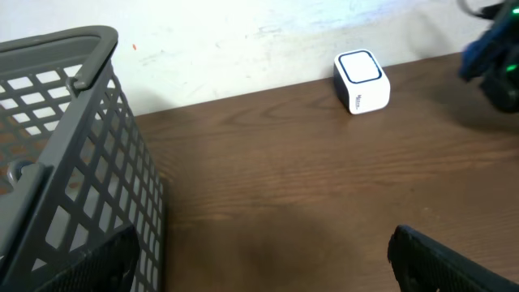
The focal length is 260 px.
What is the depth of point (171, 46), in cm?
57.9
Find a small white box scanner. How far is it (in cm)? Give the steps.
Pixel: (361, 81)
Opposite edges: (353, 51), (368, 111)
Size in the image = sqrt((368 - 353)^2 + (111 - 51)^2) = 62 px
Real size ≈ 13.5 cm
Depth = focal length * real size / size in the image = 260 * 13.5 / 62 = 56.6 cm
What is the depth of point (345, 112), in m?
0.571
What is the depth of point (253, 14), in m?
0.556
